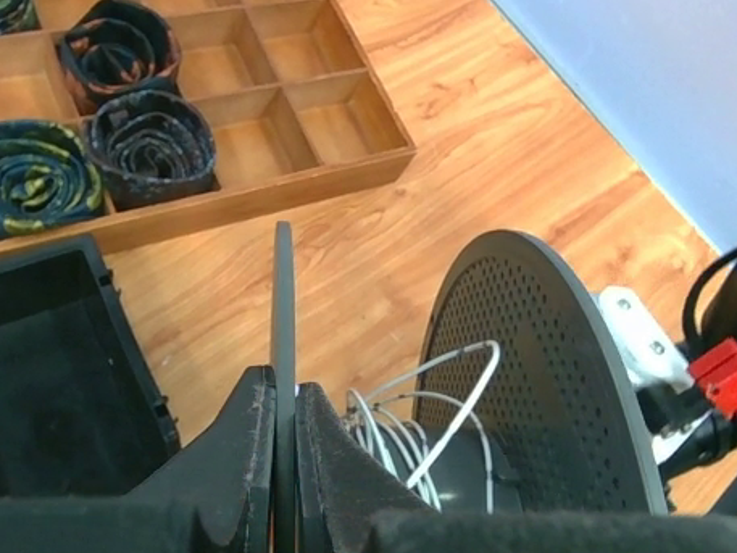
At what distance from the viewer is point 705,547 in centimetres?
3.5

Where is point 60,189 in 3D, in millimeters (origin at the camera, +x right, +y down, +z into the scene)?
(-216, -61, 468)

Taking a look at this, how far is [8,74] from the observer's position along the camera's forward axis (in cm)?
52.6

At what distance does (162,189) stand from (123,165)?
0.06 metres

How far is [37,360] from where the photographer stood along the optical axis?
45.0cm

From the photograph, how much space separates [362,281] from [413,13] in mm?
324

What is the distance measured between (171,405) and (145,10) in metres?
0.29

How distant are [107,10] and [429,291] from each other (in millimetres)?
336

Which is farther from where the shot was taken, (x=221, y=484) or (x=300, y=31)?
(x=300, y=31)

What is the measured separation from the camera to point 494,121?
27.96 inches

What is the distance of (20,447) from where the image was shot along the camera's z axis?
0.42 meters

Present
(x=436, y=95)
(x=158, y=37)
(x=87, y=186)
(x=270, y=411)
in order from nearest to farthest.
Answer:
(x=270, y=411) < (x=87, y=186) < (x=158, y=37) < (x=436, y=95)

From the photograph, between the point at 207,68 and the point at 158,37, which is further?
the point at 207,68

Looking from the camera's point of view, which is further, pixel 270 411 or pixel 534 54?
pixel 534 54

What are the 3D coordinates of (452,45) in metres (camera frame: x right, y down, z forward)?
(0.083, -0.236, 0.736)

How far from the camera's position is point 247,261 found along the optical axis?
1.783 ft

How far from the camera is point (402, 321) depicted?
0.57 meters

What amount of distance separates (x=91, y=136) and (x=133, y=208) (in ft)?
0.19

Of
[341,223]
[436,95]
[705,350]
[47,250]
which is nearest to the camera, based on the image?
[705,350]

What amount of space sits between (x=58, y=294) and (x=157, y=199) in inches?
3.68

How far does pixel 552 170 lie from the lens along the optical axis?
710 millimetres

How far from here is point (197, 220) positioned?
0.52 meters

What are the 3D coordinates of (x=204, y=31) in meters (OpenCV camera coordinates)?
(-0.144, -0.212, 0.597)
